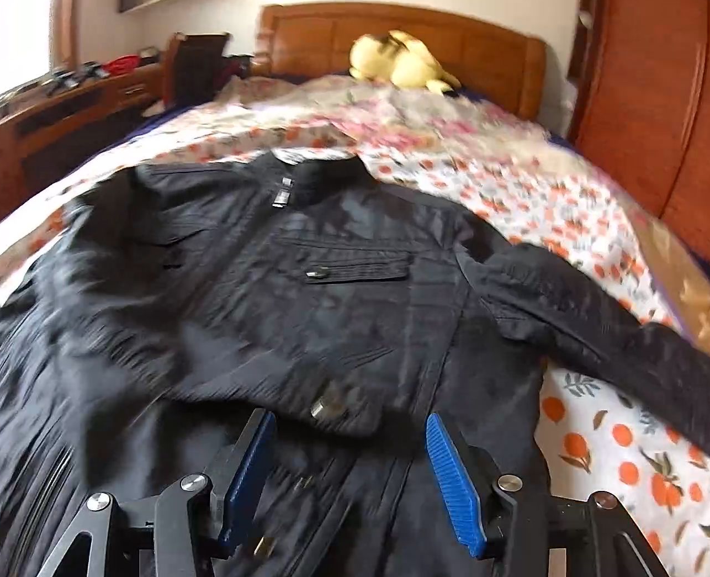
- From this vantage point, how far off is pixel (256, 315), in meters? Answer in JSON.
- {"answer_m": 0.243}
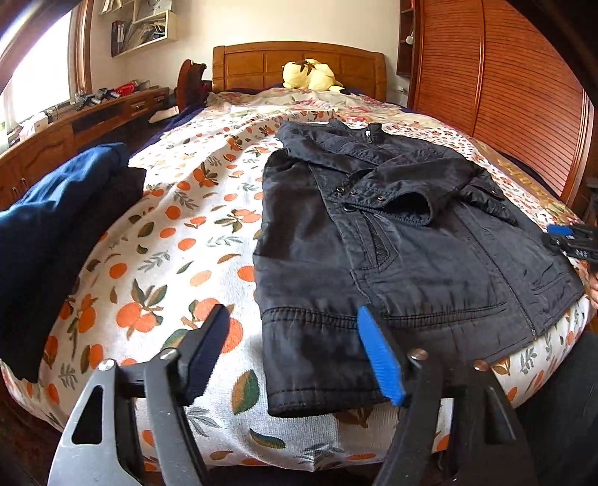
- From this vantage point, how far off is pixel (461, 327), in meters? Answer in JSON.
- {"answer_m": 0.119}
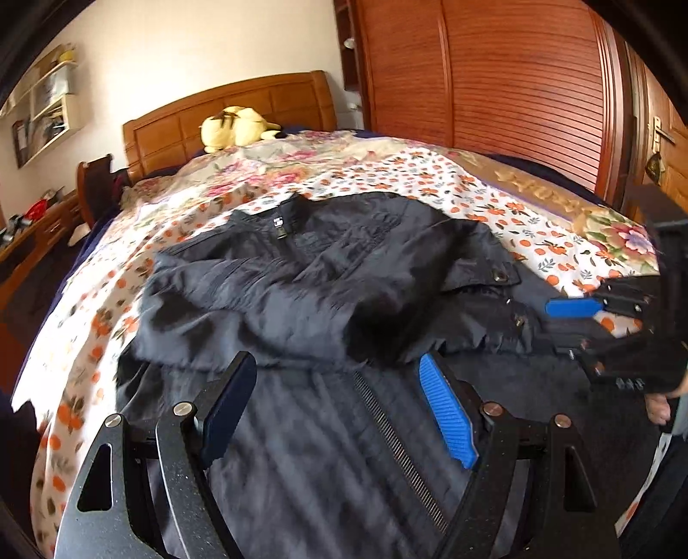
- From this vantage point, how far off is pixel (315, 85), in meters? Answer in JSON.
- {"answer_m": 1.423}
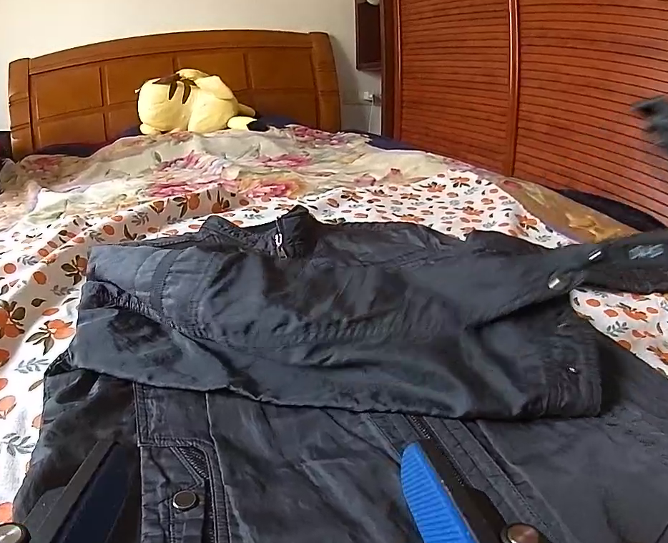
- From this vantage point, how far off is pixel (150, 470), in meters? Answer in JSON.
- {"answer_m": 0.229}
